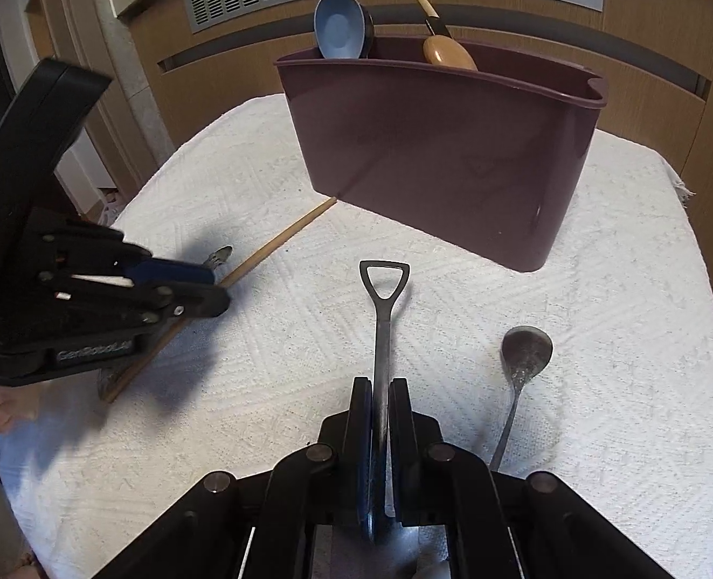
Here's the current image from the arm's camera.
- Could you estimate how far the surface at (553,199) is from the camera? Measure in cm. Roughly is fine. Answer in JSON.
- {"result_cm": 13}
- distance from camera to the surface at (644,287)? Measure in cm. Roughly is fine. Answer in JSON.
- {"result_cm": 15}
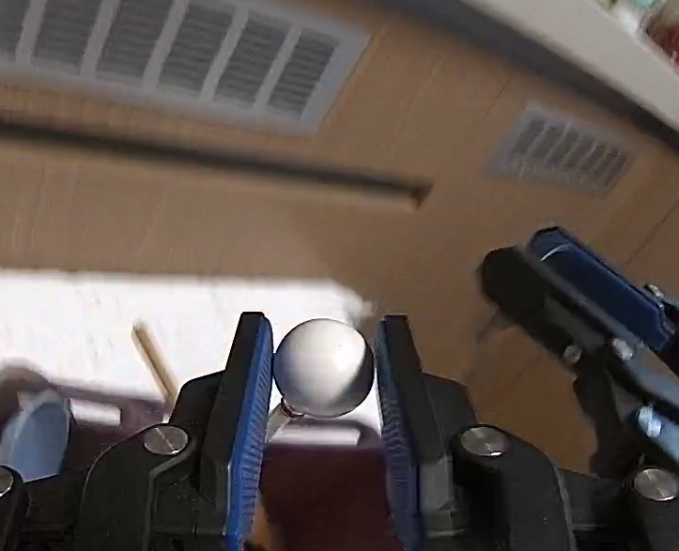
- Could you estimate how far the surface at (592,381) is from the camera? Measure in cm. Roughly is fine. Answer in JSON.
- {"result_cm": 12}
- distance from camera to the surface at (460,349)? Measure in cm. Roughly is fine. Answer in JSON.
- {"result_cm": 84}
